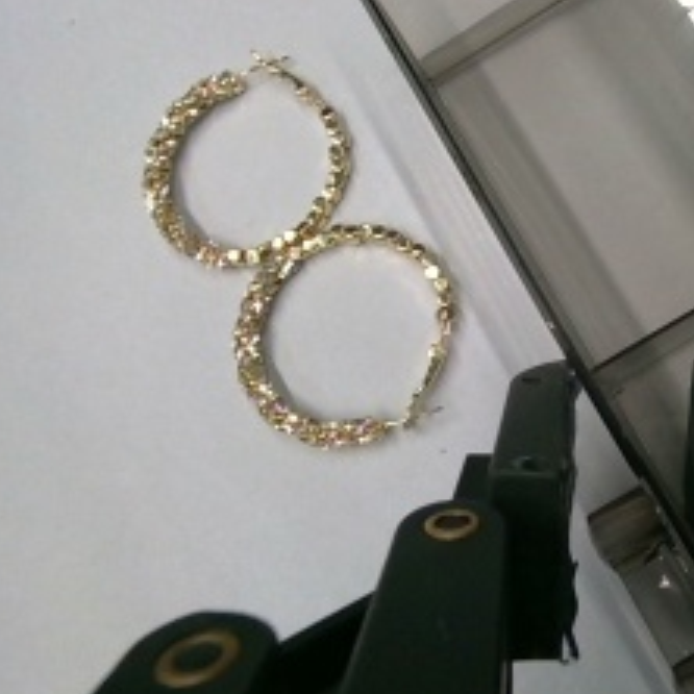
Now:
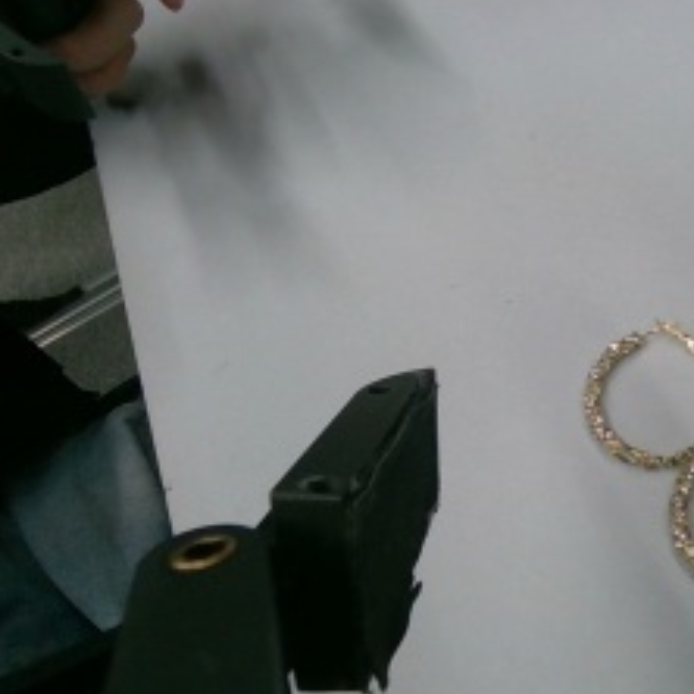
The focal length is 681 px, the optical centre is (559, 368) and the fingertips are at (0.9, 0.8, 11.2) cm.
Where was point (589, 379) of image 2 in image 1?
[161, 137]
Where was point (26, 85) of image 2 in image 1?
out of view
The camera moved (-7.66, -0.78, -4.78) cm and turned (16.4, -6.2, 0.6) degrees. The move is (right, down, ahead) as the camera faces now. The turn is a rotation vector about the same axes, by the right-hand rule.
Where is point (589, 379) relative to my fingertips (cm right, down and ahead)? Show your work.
In image 1: (161, 137)
Lens distortion: small
With the camera's turn undone = (161, 137) rotated by (-16.4, 6.2, -0.6) degrees = (270, 350)
Parallax in x = 270 - 589 = -319 px
Pixels from centre = 270 - 559 = -289 px
Depth = (focal length × move right - pixels from centre × move ahead) / parallax = (681 × (-7.66) - (-289) × (-4.78)) / (-319) = (-5216.46 - 1381.42) / (-319) = -6597.88 / (-319) = 20.7 cm
Right of the camera = (x - centre x) × depth / focal length = (589 - 559) × 20.7 / 681 = 0.9 cm
Down from the camera = (y - centre y) × depth / focal length = (379 - 368) × 20.7 / 681 = 0.3 cm
Offset = (right, down, depth) - fingertips = (0.9, 0.3, 20.7) - (0.9, 0.8, 11.2) = (0.0, -0.5, 9.5) cm
Between the fingers? no
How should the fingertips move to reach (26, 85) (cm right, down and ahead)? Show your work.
In image 1: out of view, so can't triangulate
Depth by eye ≈ 20.3 cm
Right of the camera ≈ -16.1 cm
Down from the camera ≈ -8.5 cm
Offset = (right, down, depth) - fingertips = (-16.1, -8.5, 20.3) - (0.9, 0.8, 11.2) = (-17.0, -9.3, 9.1) cm
Between the fingers? no
